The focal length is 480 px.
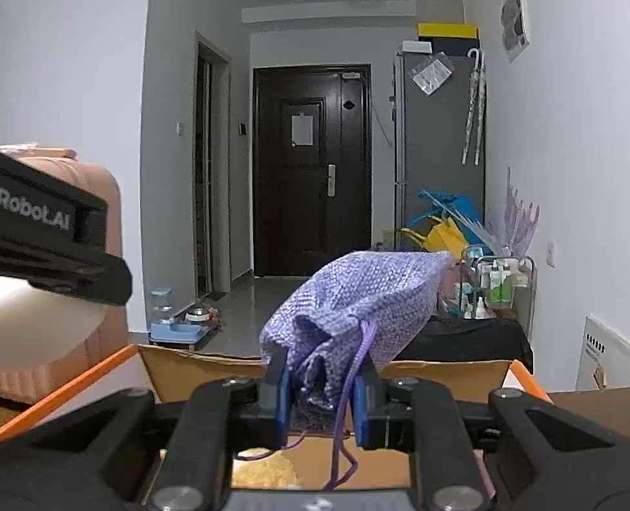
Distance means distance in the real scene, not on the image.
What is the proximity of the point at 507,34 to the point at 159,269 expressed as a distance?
2.393 meters

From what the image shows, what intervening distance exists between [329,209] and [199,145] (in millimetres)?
1559

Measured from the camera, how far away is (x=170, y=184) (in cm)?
298.6

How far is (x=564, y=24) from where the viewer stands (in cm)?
131.4

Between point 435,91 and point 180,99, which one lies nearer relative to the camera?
point 435,91

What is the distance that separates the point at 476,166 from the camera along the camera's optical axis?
9.055ft

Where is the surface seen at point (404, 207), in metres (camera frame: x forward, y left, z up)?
(2.849, -0.542, 0.292)

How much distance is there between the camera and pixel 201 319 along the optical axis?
2919 mm

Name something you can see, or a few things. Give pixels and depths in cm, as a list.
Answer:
- purple drawstring pouch [358, 298]: 13.7 cm

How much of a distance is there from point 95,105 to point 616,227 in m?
2.684

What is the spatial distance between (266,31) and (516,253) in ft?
11.718

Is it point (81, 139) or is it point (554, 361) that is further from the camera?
point (81, 139)

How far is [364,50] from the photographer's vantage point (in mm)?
4368

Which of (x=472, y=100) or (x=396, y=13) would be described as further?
(x=396, y=13)

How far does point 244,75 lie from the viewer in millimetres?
4409

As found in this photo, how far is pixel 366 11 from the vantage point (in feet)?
13.332

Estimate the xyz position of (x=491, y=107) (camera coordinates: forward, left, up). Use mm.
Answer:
(2525, -1014, 852)

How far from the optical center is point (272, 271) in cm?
486.8
